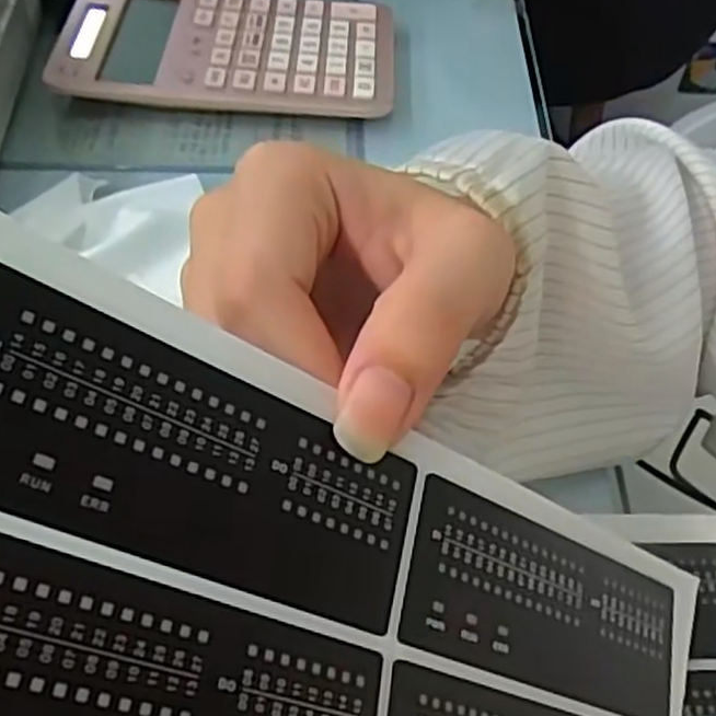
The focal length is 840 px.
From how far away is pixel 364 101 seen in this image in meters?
0.428

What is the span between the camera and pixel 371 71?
0.440 meters

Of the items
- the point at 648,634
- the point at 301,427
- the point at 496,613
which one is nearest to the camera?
the point at 301,427

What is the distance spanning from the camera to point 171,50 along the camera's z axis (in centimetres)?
44.5

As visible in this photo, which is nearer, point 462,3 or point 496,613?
point 496,613

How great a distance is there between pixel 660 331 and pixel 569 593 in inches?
4.27

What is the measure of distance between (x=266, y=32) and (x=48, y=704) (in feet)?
1.332

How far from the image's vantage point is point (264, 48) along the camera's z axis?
1.477ft

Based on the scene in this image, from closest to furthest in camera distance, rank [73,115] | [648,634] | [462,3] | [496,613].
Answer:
[496,613], [648,634], [73,115], [462,3]

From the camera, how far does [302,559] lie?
0.161 metres

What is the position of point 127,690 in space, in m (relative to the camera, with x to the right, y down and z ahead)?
(-0.036, 0.051, 0.134)

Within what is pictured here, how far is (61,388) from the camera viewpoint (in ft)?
0.456

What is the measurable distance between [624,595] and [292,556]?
10.2 cm

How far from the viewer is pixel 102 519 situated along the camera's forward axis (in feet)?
0.456

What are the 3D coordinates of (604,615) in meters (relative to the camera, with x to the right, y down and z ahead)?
(0.062, 0.064, 0.212)

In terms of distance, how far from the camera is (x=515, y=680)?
0.187 metres

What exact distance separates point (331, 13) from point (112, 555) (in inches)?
15.93

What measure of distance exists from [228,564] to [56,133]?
0.345 meters

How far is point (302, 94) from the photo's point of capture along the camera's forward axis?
42.8cm

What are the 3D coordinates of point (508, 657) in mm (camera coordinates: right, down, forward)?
(33, 66, 188)

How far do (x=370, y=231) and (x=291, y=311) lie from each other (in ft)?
0.123

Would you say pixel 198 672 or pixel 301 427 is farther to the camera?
pixel 301 427
